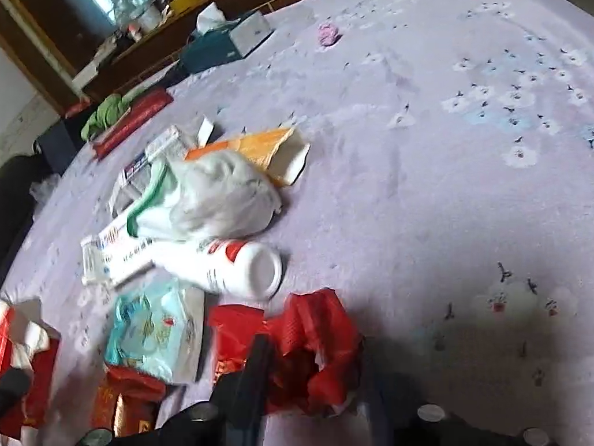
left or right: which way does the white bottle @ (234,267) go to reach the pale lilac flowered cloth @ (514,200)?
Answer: Right
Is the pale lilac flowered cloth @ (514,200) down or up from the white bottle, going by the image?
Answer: Up
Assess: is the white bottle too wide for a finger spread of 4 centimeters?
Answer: No
